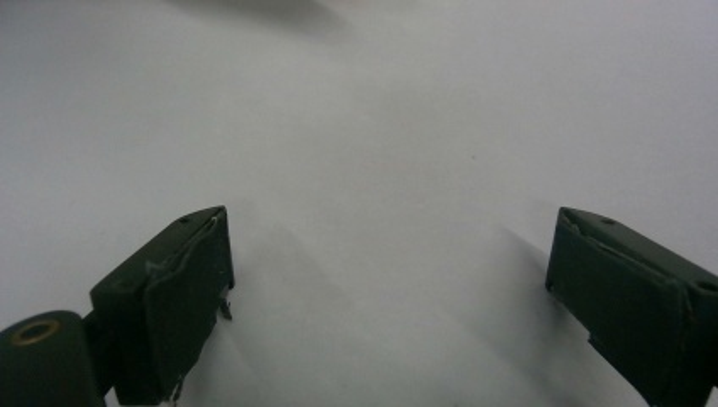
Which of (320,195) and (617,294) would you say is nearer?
(617,294)

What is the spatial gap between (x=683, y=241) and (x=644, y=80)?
0.217 ft

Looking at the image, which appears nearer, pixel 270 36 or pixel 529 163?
pixel 529 163

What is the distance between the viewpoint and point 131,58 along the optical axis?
0.14m

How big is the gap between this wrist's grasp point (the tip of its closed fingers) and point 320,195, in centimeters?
2.2

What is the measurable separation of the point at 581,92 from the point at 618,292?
95mm

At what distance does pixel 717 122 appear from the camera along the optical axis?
0.420ft

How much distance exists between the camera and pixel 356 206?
112 mm

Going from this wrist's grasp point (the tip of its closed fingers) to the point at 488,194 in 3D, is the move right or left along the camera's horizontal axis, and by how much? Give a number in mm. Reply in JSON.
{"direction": "right", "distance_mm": 31}

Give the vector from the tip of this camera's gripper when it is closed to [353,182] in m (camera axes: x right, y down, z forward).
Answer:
(-0.010, -0.013, 0.003)

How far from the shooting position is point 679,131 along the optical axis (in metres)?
0.13

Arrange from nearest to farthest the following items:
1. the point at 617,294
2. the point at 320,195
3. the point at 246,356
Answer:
the point at 617,294 → the point at 246,356 → the point at 320,195

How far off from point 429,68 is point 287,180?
0.230ft

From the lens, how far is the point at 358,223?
109 millimetres

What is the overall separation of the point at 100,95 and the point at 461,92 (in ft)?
0.43

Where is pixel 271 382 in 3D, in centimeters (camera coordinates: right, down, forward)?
(-2.1, 4.4, 9.0)

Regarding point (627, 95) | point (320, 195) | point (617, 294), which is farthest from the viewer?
point (627, 95)

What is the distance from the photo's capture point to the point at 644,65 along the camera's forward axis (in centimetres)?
14.1

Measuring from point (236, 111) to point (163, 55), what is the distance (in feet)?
0.14

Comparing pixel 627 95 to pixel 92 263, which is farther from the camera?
pixel 627 95

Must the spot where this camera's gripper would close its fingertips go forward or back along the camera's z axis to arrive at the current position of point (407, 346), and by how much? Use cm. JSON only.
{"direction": "back", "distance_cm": 1.9}

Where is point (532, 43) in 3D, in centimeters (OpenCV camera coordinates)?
(7.0, -6.4, 14.7)

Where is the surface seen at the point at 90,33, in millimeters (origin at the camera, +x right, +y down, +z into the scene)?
(-110, -70, 150)

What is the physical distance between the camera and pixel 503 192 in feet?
0.38

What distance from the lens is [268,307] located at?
0.322 ft

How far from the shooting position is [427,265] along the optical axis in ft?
0.34

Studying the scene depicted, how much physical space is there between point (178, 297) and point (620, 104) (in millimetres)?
152
